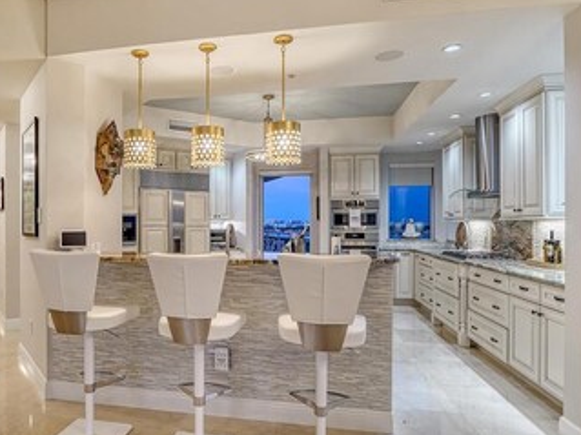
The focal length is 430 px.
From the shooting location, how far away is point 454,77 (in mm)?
3982

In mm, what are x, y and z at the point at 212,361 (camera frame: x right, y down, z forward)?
(-575, 1010, 2980)

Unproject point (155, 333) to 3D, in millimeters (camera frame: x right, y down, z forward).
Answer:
(-1001, 850, 3018)

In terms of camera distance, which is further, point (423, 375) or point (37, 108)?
point (423, 375)

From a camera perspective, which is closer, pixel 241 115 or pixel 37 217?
pixel 37 217

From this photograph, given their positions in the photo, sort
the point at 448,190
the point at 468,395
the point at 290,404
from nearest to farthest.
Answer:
the point at 290,404, the point at 468,395, the point at 448,190

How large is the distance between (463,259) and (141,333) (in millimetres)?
3468

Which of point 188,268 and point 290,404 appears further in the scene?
point 290,404

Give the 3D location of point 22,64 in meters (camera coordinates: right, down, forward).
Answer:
(-2.08, -1.19, 3.03)

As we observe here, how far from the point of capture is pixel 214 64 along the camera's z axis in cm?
335

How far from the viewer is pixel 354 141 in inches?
274

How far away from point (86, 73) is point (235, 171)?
4127mm

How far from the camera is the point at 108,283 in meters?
3.04

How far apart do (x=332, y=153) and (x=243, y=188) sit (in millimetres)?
1548

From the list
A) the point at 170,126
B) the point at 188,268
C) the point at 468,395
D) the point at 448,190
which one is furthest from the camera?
the point at 448,190

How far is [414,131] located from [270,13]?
3851 mm

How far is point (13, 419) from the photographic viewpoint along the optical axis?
2626 mm

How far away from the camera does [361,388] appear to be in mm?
2933

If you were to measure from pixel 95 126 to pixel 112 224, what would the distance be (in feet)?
2.80

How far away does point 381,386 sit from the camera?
2924mm

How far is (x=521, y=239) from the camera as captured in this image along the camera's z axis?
17.4 ft

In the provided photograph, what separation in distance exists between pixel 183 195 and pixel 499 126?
12.9 ft

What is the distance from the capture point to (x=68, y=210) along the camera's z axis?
3.10m
